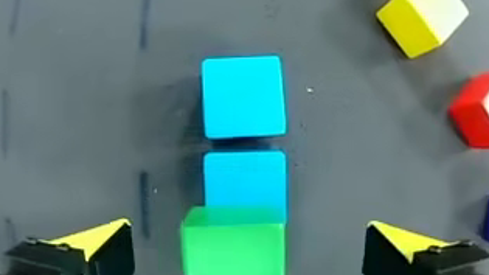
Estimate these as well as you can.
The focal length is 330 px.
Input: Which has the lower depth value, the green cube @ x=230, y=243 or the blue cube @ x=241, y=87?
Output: the green cube
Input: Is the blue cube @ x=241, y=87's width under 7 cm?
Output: yep
